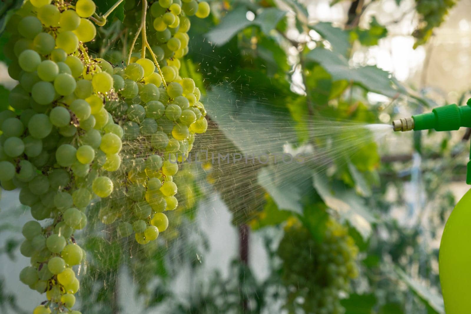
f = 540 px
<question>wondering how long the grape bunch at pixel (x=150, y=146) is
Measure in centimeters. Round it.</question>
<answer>14 centimeters or so.</answer>
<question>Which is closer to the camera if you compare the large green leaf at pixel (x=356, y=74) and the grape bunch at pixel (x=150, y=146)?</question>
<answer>The grape bunch, I think.</answer>
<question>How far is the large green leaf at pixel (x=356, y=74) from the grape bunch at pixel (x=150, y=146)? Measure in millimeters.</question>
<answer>Approximately 379 millimeters.</answer>
